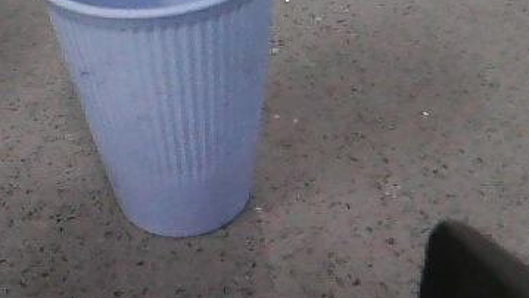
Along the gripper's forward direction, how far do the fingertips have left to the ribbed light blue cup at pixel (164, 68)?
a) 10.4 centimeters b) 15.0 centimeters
a
